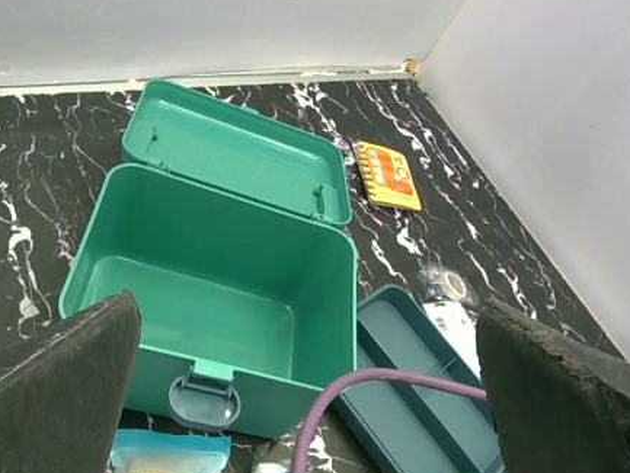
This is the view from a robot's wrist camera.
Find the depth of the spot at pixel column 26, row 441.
9.2cm.

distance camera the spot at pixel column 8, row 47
59.4cm.

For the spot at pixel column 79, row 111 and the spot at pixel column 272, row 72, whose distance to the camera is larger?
The spot at pixel column 272, row 72.

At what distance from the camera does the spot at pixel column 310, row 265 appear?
53.4cm.

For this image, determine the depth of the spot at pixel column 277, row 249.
52.3cm.

